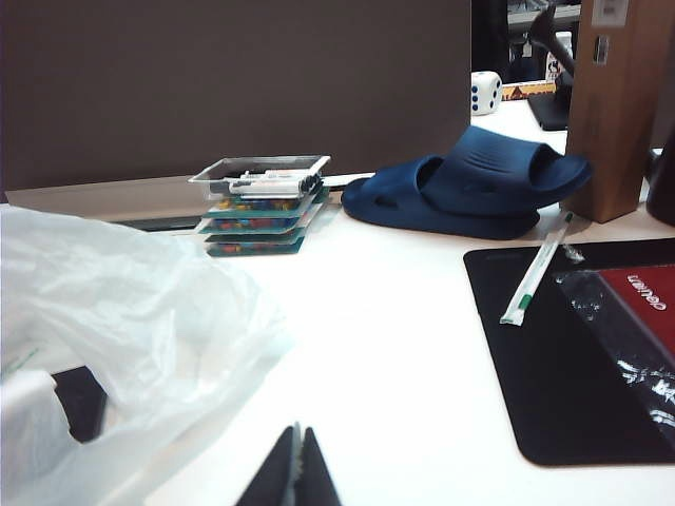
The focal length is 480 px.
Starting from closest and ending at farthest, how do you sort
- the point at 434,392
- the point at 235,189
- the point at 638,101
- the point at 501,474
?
the point at 501,474, the point at 434,392, the point at 638,101, the point at 235,189

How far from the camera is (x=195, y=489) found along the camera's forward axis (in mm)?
318

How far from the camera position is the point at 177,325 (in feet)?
1.305

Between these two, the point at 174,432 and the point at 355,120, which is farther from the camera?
the point at 355,120

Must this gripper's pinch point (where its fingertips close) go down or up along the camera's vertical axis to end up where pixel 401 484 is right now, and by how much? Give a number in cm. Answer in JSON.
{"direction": "down", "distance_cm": 11.0}

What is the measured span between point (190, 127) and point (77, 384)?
476mm

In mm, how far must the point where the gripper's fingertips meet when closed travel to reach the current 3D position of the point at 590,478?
270

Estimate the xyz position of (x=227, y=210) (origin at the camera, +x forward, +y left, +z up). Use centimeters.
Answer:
(64.9, 15.7, 5.6)

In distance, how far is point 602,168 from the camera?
56.0 centimetres

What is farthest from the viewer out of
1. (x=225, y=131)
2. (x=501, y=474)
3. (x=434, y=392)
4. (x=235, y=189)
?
(x=225, y=131)

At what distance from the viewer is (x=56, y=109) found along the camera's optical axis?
0.775 m

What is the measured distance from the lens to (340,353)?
42.3cm

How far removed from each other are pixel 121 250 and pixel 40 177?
1.870ft

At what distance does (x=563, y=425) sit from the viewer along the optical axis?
1.069ft

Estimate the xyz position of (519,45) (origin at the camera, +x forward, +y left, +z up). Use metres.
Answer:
(3.403, -1.241, 1.452)

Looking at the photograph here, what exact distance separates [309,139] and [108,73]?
1.059ft

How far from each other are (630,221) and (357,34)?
43.6 cm

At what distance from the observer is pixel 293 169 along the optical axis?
0.686 metres

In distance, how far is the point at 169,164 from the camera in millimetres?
808

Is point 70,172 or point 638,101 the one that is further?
point 70,172

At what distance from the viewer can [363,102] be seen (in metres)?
0.728

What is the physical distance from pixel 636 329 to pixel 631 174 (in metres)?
0.259

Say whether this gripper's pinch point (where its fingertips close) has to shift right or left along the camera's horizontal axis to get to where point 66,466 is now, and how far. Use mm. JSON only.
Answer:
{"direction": "left", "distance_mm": 148}

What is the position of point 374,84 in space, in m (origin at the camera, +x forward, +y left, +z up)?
(0.713, -0.046, 0.247)

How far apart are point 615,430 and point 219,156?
670 mm

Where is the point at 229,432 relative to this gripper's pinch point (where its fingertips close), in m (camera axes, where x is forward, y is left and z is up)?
(0.263, 0.076, -0.098)

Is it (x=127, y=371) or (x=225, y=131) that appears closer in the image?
(x=127, y=371)
